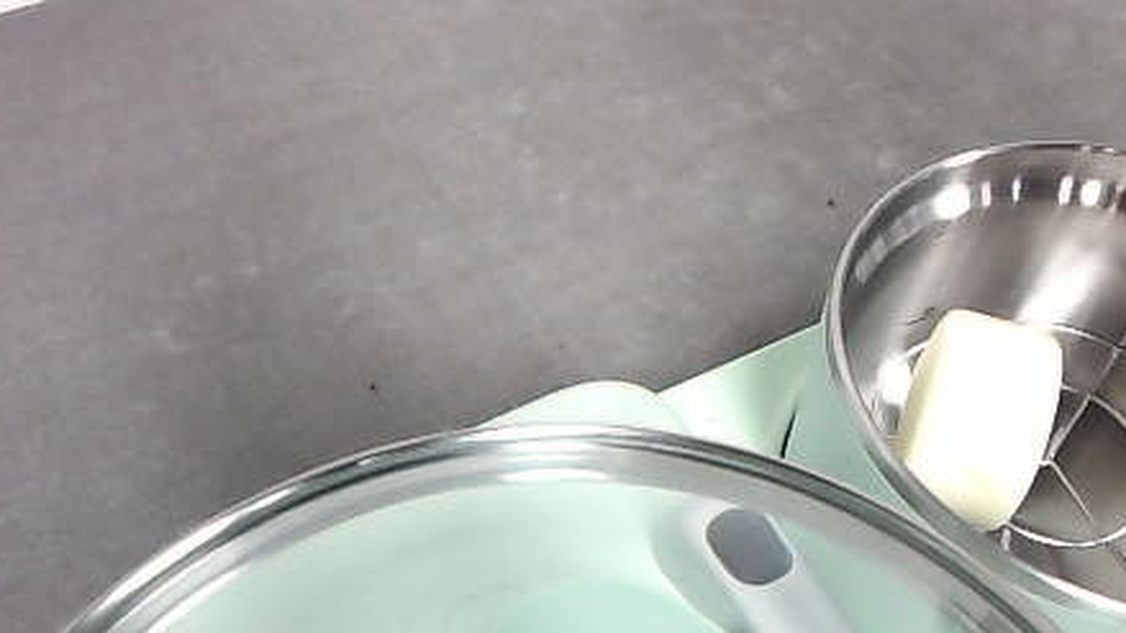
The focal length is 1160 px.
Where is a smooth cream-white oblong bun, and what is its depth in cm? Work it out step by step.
Pixel: (981, 416)
Opposite edges: (905, 400), (1049, 437)
Size in the image = sqrt((1049 - 905)**2 + (437 - 400)**2) = 149 px
True size ~ 4.1 cm
Depth = focal length * true size / size in the image = 1160 * 4.1 / 149 = 31.9 cm
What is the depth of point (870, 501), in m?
0.183
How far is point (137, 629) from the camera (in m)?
0.159
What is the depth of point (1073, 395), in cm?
37.7
